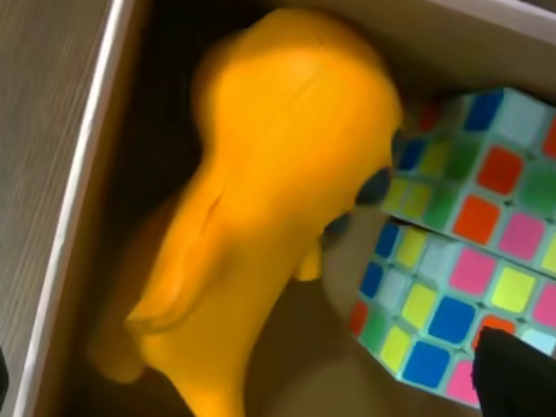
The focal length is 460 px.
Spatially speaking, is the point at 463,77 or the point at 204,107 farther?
the point at 463,77

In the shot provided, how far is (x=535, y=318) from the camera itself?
0.189 meters

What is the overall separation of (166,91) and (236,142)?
0.080 metres

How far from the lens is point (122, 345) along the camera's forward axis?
5.92 inches

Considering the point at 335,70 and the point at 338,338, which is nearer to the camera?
the point at 335,70

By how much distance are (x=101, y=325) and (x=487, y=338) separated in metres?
0.119

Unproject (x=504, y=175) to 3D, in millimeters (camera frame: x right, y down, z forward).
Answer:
(81, -12, 175)

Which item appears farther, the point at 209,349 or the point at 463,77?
the point at 463,77

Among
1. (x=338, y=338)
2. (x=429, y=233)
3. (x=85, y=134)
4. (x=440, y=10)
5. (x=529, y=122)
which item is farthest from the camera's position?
(x=338, y=338)

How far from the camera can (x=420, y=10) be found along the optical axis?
0.413ft

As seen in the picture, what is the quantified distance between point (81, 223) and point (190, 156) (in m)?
0.101

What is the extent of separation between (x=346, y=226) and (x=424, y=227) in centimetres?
4.2

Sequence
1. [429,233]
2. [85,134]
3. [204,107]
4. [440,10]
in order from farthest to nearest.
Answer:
[429,233] → [204,107] → [440,10] → [85,134]

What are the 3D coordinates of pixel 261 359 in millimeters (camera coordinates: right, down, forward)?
(-9, 74, 228)

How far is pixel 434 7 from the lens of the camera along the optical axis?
122 mm

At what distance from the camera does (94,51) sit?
19.0 cm

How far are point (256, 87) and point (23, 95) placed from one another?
4.53 inches

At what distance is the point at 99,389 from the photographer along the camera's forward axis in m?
0.206

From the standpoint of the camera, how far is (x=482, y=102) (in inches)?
7.06

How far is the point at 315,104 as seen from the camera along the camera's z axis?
0.131 metres

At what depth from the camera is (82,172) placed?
100 mm

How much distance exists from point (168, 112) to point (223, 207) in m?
0.086

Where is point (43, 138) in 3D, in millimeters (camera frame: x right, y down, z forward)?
(-103, -31, 190)
